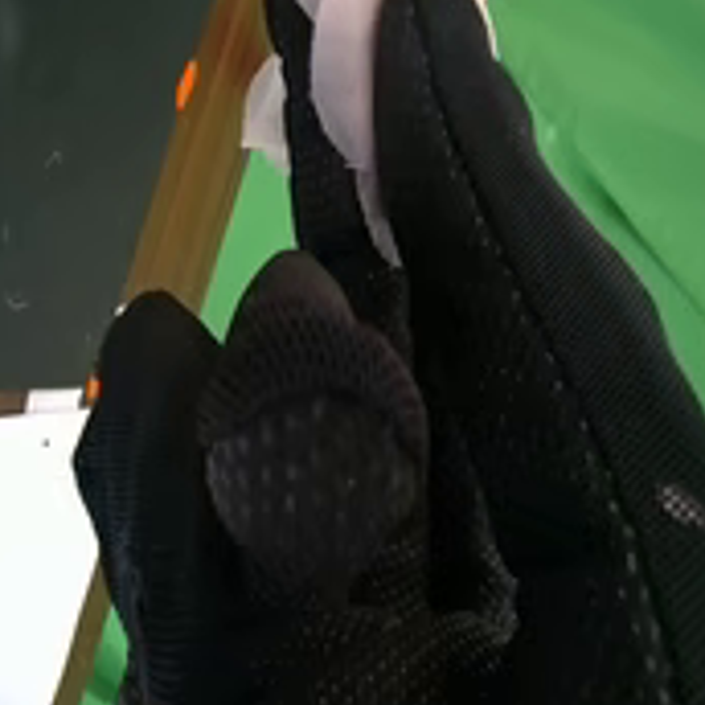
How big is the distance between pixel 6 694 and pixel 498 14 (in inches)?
49.95

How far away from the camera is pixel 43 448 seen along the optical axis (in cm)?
23.6

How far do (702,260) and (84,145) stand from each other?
4.546 feet

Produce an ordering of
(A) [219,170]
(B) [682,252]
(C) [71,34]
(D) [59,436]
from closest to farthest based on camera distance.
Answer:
(C) [71,34] → (D) [59,436] → (A) [219,170] → (B) [682,252]

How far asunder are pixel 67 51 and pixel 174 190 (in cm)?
11.1

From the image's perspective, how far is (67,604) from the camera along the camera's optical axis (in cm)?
31.4

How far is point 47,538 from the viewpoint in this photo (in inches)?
10.47

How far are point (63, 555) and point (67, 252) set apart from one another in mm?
139

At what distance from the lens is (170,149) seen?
27.0 cm

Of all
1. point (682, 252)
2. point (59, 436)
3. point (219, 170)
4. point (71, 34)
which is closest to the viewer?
point (71, 34)

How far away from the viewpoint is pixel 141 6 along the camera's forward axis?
8.28 inches

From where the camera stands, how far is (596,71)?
3.941ft

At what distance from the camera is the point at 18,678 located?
10.99 inches

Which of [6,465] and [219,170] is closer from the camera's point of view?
[6,465]

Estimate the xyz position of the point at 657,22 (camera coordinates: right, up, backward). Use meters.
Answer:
(0.751, 0.459, -1.185)

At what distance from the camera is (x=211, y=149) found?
0.321 meters

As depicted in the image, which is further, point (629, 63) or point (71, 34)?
point (629, 63)

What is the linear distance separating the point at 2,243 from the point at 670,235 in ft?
4.521

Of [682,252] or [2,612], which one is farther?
[682,252]

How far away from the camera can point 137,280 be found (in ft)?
0.917

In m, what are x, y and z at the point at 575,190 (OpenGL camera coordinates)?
(0.562, 0.230, -1.204)

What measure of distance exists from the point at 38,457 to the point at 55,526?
0.155 feet

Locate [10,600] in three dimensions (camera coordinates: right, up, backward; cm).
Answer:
(-19.3, -7.9, -24.7)
